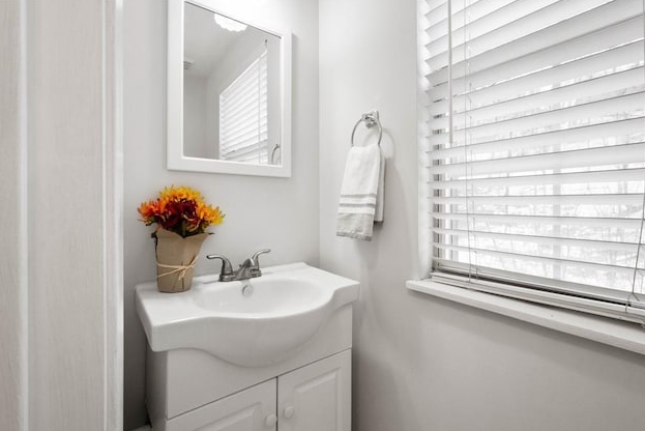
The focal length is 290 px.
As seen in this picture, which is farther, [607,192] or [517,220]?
[517,220]

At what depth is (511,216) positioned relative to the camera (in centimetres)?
80

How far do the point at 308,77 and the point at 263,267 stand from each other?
939mm

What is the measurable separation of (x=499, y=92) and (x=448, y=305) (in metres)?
0.64

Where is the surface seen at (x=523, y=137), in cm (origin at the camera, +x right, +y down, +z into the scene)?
(54, -21, 77)

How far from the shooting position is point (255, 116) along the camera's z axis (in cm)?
126

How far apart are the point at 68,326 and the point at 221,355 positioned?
0.60 metres

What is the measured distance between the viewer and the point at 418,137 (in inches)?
39.1

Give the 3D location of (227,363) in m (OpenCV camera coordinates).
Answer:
(-0.26, 0.40, 0.77)

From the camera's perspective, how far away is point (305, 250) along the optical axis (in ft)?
4.58

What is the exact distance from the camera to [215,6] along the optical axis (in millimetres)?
1136

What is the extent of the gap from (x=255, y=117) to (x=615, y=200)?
1.20 metres

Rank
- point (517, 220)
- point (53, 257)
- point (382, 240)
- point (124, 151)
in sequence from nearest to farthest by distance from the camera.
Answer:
point (53, 257), point (517, 220), point (124, 151), point (382, 240)

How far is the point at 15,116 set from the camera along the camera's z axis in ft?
0.65

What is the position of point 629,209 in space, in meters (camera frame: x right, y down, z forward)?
(0.69, -0.01, 0.65)

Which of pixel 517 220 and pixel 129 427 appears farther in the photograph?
pixel 129 427

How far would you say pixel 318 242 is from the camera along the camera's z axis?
4.73 feet

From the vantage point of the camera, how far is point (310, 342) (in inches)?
36.6

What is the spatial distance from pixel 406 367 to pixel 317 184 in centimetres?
87

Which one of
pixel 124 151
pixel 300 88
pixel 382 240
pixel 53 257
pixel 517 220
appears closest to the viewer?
pixel 53 257

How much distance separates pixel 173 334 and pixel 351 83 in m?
1.14

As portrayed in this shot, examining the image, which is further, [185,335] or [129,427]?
[129,427]

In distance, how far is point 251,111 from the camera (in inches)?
49.5
